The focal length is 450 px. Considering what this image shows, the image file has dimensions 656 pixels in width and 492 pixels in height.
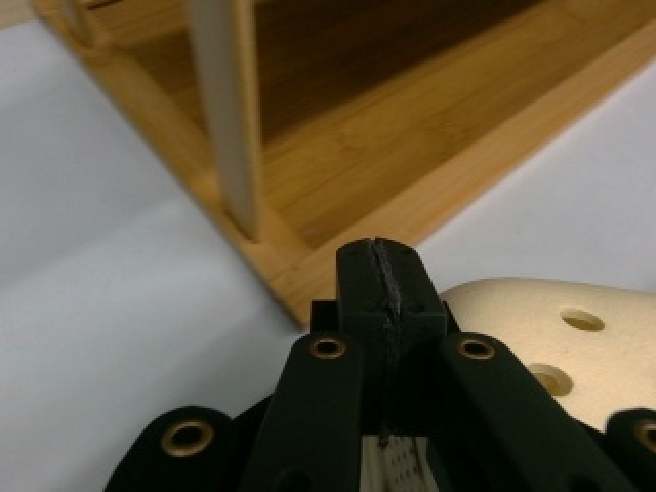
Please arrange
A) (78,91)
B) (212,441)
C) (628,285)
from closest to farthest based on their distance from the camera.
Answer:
(212,441)
(628,285)
(78,91)

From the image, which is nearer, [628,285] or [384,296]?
[384,296]

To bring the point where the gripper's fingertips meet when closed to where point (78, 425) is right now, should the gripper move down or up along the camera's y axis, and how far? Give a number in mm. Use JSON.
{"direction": "down", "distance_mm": 48}

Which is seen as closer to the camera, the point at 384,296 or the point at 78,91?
the point at 384,296

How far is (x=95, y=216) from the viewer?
175mm

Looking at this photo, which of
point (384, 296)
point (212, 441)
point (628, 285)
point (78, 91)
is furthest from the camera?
point (78, 91)

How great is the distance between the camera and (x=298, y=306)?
151 mm

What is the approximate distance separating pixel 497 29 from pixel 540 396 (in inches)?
10.12

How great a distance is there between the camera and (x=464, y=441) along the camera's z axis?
6.4 centimetres

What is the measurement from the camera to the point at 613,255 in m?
0.187

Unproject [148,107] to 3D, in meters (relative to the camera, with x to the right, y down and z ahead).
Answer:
(-0.079, -0.061, 0.197)

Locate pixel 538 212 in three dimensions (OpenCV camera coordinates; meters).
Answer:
(0.093, -0.015, 0.195)

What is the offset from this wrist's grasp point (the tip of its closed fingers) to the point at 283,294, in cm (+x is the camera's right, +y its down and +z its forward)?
(-2.6, 0.9, 4.0)

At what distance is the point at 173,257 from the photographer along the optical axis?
0.168 meters

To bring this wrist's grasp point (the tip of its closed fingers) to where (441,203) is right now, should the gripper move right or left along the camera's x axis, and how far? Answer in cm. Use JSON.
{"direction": "right", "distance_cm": 3.5}

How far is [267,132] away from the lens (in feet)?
0.653

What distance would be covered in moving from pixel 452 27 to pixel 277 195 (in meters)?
0.158

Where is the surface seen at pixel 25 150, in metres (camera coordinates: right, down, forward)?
(-0.128, -0.040, 0.188)

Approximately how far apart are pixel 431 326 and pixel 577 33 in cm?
27.1

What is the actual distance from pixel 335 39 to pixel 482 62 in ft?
0.266

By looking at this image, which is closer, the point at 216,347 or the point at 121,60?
the point at 216,347

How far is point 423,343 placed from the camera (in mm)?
77

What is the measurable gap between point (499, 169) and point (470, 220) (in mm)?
28

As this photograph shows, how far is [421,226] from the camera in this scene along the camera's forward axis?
0.174 m

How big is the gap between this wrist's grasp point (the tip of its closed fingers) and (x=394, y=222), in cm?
6.4

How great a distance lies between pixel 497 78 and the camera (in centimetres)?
23.4

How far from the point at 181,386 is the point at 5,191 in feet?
0.361
